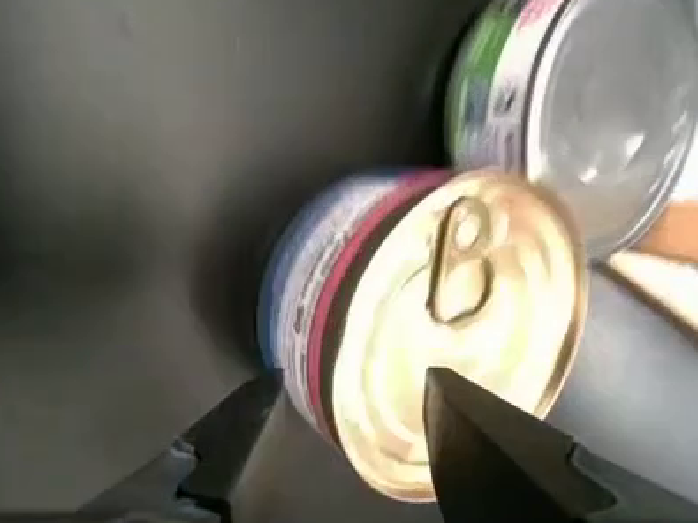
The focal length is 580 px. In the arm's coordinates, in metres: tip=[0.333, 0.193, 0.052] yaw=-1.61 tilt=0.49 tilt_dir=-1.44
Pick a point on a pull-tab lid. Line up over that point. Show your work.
Pull-tab lid: pixel (455, 317)
Spot straight below the gripper: (312, 365)
Offset right in the image ≈ 0.037 m
Offset up in the image ≈ 0.006 m
Image right, in the arm's axes = (cos(yaw), sin(yaw)) = (cos(-1.61), sin(-1.61)) = (-0.039, -0.999)
Image up, in the arm's axes = (-sin(yaw), cos(yaw)) = (0.999, -0.039)
Move = offset right × image right + offset up × image up = 0.037 × (-0.039, -0.999) + 0.006 × (0.999, -0.039) = (0.005, -0.037) m
New position = tip + move = (0.333, 0.193) + (0.005, -0.037) = (0.338, 0.156) m
Length of the move = √(0.005² + (-0.037)²) = 0.037 m
Lined up already (within 0.02 m)? 0.037 ≥ 0.02, so no
